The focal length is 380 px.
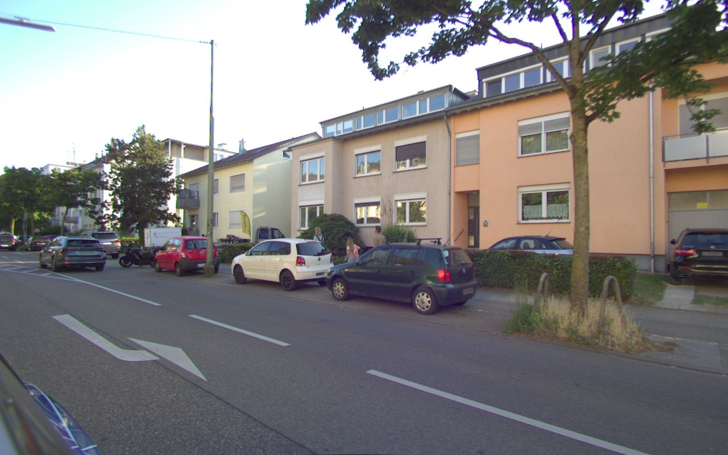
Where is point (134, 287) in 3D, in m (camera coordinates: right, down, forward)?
(-6.62, 1.75, 11.19)

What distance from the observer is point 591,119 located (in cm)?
608

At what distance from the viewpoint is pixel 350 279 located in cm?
889

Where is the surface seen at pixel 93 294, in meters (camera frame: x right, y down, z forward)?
(-6.66, 1.66, 9.51)

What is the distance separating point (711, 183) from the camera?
13925 millimetres

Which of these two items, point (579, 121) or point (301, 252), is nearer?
point (579, 121)

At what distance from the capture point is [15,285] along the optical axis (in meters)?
10.9

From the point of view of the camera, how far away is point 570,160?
1600 centimetres

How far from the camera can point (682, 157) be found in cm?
1362

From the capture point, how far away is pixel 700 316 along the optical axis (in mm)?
7301

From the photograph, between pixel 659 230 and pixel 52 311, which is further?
pixel 659 230

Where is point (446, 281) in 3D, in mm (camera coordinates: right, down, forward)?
(1737, 1062, 7414)

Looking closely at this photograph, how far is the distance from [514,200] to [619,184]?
404 cm

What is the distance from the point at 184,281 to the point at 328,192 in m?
12.7

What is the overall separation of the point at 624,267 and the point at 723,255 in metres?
3.83

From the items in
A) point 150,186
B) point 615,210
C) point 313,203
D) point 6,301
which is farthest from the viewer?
point 150,186

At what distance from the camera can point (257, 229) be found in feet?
105

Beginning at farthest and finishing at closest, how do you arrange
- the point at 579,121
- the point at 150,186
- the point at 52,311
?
the point at 150,186 > the point at 52,311 > the point at 579,121

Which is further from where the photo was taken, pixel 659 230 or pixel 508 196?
pixel 508 196

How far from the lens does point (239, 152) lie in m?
40.0

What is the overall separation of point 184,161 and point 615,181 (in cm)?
4371

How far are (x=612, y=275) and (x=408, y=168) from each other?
16363 mm

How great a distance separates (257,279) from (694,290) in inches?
474
